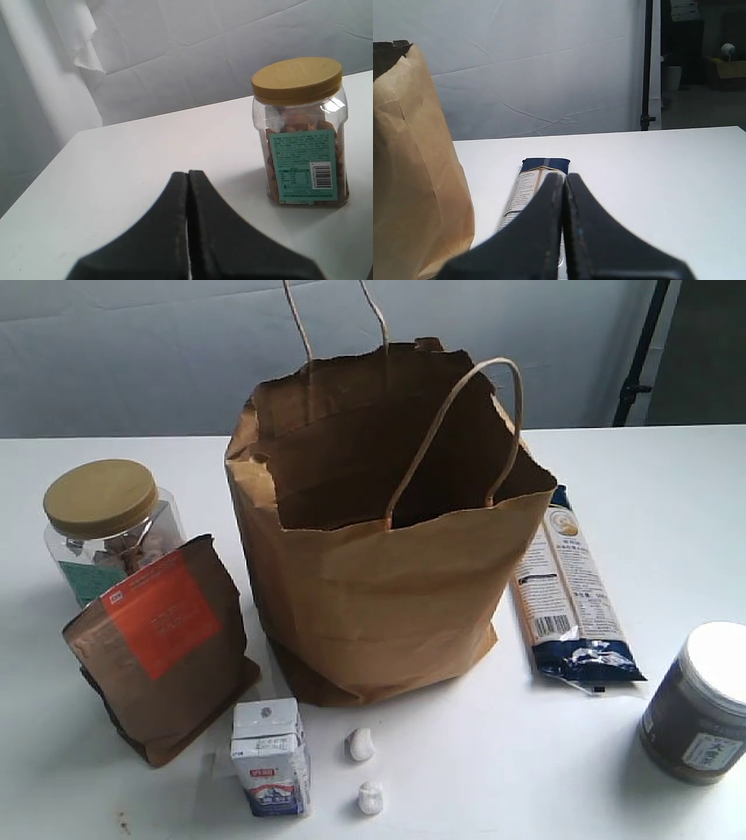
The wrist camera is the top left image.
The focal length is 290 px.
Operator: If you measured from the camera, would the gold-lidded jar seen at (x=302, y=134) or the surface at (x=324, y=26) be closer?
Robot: The closer one is the gold-lidded jar seen at (x=302, y=134).
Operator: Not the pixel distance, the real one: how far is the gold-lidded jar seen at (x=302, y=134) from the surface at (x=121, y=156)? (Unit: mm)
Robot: Roughly 379 mm.
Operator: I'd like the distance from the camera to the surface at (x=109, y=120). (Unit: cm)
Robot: The surface at (x=109, y=120) sits about 89.0 cm away.
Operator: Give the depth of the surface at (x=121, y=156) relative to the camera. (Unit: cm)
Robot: The depth is 57.0 cm.
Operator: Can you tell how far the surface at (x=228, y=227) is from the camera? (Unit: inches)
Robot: 2.9 in from the camera.
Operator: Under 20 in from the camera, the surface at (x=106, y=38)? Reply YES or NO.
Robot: NO
